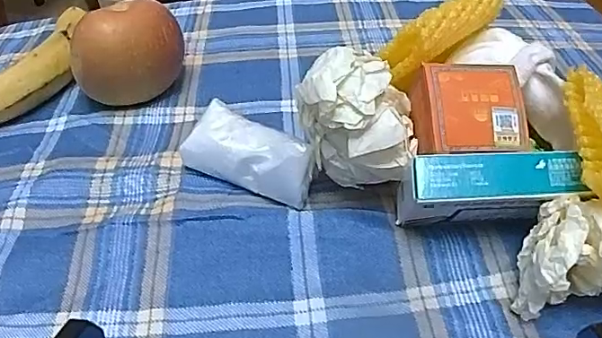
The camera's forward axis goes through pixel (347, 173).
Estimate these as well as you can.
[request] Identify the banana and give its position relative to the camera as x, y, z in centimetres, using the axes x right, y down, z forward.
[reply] (-19.5, -6.4, 31.8)
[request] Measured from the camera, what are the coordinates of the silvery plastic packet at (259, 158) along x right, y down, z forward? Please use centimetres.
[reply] (-4.0, -0.4, 25.8)
